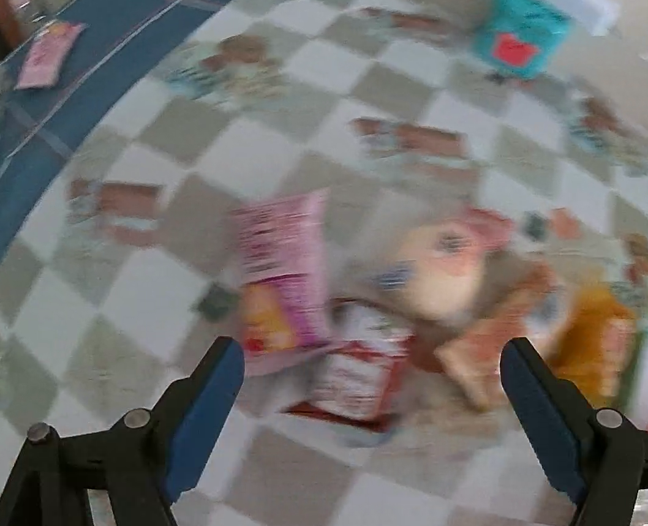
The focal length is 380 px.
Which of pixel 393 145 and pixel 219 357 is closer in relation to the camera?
pixel 219 357

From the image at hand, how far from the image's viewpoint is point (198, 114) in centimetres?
28.0

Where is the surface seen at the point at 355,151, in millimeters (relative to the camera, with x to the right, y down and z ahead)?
(23, -84, 274)

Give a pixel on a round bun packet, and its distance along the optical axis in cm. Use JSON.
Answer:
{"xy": [442, 277], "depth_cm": 20.1}

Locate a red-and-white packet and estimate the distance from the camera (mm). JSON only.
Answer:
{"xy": [356, 372], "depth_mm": 198}

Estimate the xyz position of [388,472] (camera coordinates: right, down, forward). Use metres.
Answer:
(0.035, 0.128, 0.201)

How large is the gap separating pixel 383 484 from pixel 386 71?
32.8 centimetres

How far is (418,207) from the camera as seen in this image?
0.857 ft

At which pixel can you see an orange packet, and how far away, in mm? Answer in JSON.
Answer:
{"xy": [595, 341], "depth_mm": 190}

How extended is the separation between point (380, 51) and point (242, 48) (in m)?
0.133

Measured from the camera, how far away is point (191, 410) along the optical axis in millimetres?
80

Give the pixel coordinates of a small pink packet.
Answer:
(47, 54)

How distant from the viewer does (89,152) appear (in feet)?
0.864

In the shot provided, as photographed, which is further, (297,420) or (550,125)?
(550,125)

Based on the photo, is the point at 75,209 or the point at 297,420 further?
the point at 75,209

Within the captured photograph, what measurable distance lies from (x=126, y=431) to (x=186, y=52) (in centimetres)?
34.5

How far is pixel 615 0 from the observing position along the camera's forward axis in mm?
225

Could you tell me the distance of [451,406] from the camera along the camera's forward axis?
0.708 ft

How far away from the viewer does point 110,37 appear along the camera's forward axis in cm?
31.4

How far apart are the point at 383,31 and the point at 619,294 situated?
0.339 metres

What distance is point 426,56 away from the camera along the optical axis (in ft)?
1.049
